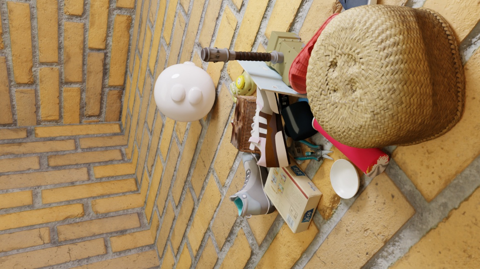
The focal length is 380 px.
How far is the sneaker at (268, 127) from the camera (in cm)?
118.1
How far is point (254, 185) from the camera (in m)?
1.298
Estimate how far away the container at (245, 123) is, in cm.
129.5
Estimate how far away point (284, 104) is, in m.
1.210
